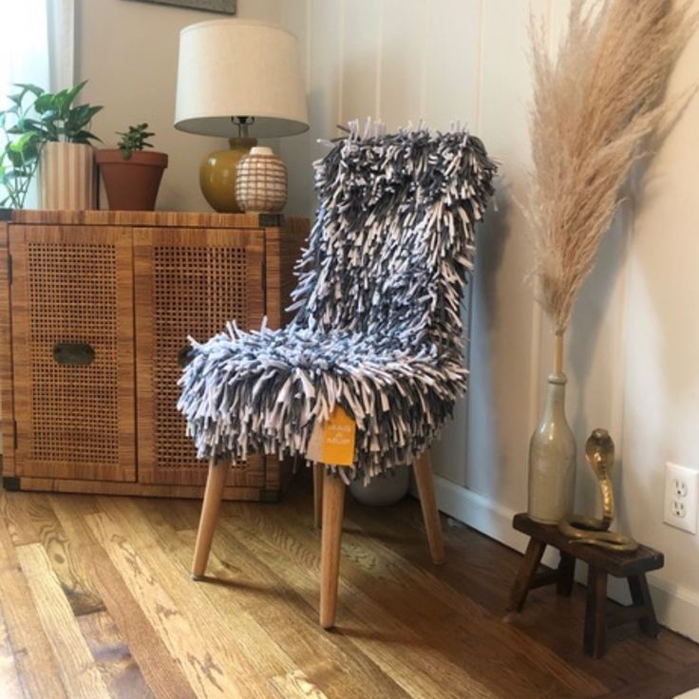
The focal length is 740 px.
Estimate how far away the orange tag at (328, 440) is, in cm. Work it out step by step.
Opposite edges: (337, 406), (336, 466)
Physical size ~ 9.0 cm
Apparent size = sqrt((337 - 336)**2 + (466 - 406)**2) = 60 px
Depth = focal length * physical size / apparent size = 740 * 9.0 / 60 = 111.0 cm
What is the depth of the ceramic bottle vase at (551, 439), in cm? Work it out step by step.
Opposite edges: (557, 374), (549, 524)
Physical size ~ 25.0 cm
Apparent size = sqrt((557 - 549)**2 + (524 - 374)**2) = 150 px
Depth = focal length * physical size / apparent size = 740 * 25.0 / 150 = 123.3 cm
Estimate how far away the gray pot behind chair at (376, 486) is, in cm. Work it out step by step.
Opposite edges: (350, 493), (411, 473)
Physical size ~ 15.1 cm
Apparent size = sqrt((411 - 350)**2 + (493 - 473)**2) = 64 px
Depth = focal length * physical size / apparent size = 740 * 15.1 / 64 = 174.6 cm
